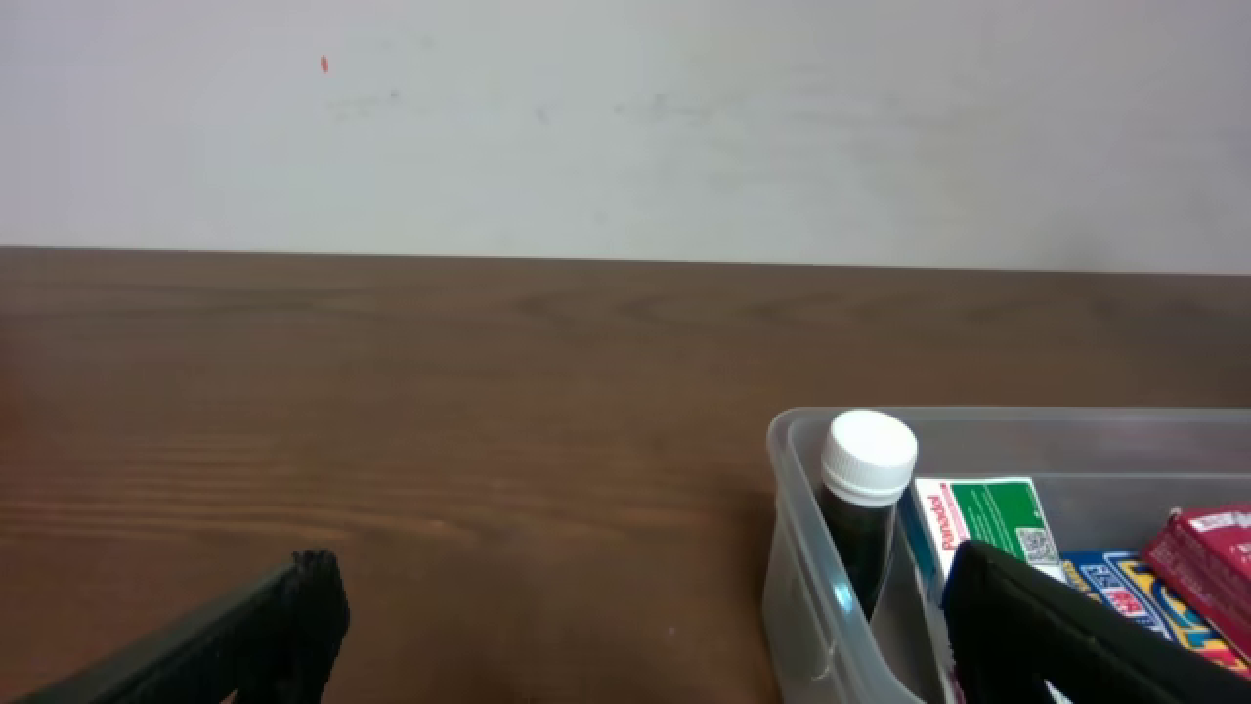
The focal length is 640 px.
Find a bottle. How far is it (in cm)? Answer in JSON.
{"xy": [870, 440], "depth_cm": 21.2}
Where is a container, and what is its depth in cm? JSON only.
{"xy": [1122, 462], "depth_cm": 27.4}
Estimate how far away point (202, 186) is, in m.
0.562
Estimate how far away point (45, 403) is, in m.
0.391
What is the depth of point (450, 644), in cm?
26.7
